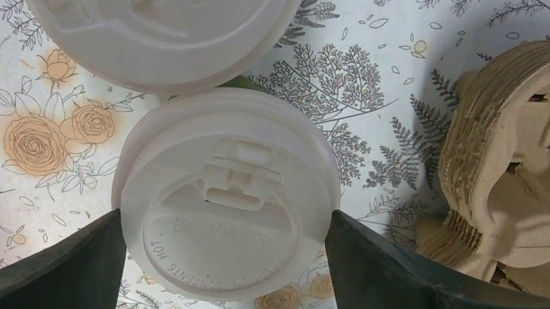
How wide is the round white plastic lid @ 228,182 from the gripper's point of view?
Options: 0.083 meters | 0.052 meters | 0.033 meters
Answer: 0.083 meters
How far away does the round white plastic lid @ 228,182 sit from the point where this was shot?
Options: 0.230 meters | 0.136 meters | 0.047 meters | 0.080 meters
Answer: 0.136 meters
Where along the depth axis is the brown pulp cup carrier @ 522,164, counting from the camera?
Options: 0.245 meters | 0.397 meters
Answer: 0.245 meters
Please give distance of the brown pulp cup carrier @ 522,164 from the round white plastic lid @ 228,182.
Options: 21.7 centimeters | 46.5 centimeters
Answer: 21.7 centimeters
